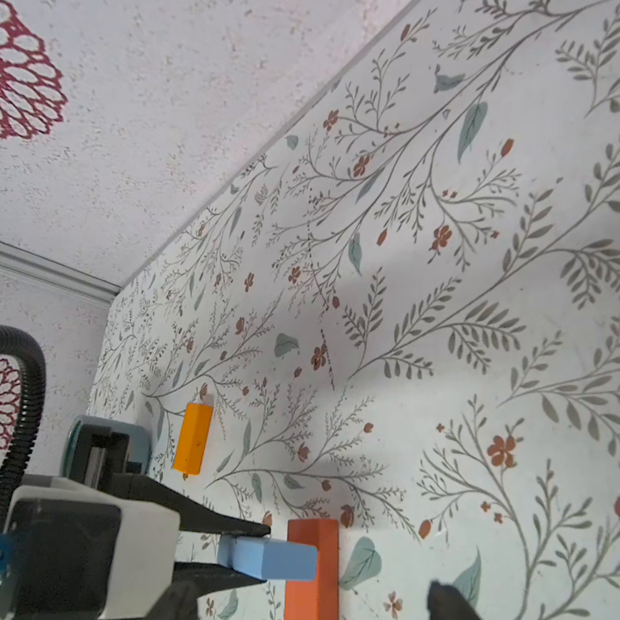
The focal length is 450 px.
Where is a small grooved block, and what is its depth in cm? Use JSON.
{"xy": [314, 595], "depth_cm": 23.5}
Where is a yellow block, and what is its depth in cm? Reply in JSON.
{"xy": [192, 438], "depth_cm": 39.9}
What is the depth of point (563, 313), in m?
0.187
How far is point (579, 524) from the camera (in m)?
0.164
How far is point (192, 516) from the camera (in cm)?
22.3
